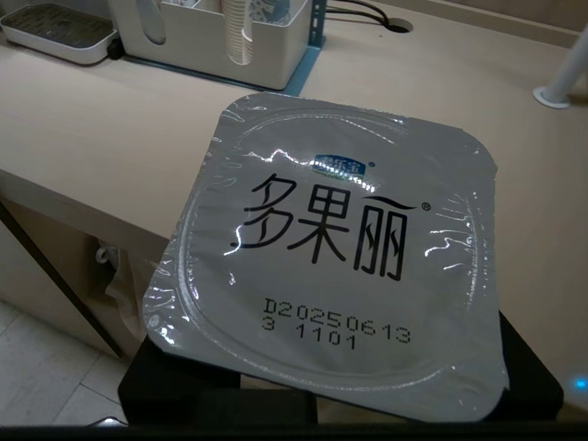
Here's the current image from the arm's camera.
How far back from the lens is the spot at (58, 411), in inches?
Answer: about 44.2 in
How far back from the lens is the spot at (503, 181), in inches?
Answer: about 20.7 in
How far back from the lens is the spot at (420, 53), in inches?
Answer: about 28.0 in
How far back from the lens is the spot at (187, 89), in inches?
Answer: about 23.8 in
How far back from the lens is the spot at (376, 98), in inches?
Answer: about 24.4 in
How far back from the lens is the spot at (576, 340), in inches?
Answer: about 15.7 in
